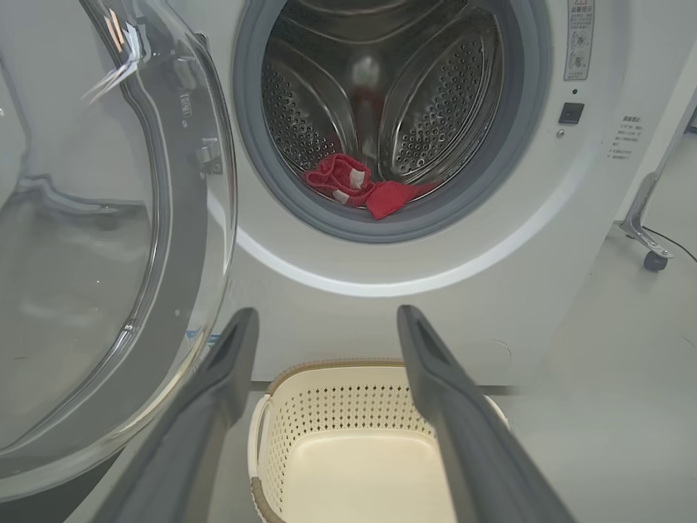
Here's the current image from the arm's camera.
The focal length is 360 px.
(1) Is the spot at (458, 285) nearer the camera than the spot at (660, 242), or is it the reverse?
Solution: spot at (458, 285)
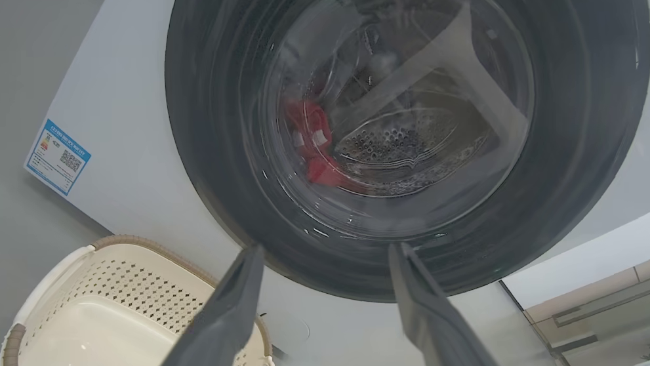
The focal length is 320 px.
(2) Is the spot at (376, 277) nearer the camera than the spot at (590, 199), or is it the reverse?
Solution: spot at (590, 199)
